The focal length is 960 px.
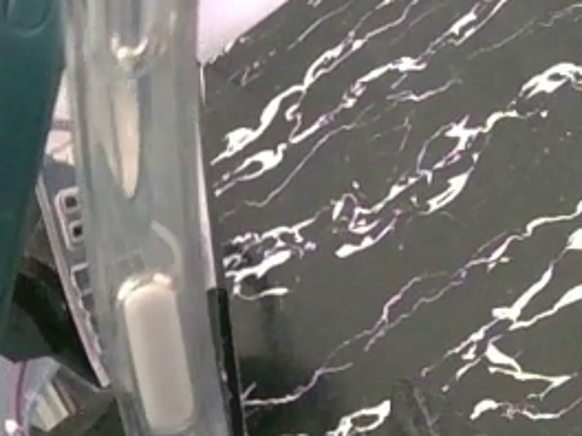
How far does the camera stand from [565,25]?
488 millimetres

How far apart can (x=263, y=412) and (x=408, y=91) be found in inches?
7.90

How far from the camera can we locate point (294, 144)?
582mm

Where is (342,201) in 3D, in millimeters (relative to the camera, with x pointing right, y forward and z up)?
(28, 516, 8)

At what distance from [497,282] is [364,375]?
2.84 inches

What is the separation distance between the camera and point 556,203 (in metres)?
0.419

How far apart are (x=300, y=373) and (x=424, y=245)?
8.5 cm

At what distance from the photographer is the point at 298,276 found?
499mm

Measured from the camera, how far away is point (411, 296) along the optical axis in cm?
44.0

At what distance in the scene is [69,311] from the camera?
0.448 meters

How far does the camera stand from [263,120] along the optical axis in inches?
24.45

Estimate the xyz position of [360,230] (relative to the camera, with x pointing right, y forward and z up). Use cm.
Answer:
(3.6, 49.1, -0.7)

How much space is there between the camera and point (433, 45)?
550mm

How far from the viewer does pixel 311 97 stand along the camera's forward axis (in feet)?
1.960

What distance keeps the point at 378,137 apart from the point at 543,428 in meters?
0.220

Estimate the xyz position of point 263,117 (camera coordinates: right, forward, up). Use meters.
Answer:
(-0.017, 0.621, 0.064)
